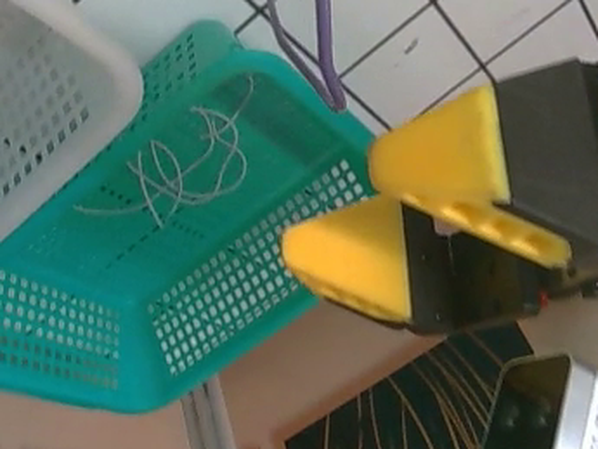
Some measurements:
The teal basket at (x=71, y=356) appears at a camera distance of 62cm.
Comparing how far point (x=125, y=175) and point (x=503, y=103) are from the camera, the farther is point (x=125, y=175).
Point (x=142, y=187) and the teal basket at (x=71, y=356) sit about 16cm from each other.
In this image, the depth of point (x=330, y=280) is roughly 28cm.
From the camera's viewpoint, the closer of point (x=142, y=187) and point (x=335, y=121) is point (x=335, y=121).
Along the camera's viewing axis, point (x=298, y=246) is 28cm out.
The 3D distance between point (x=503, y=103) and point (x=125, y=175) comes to 43cm.
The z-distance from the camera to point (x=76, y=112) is 41cm.
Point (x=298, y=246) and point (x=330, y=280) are 2cm apart.
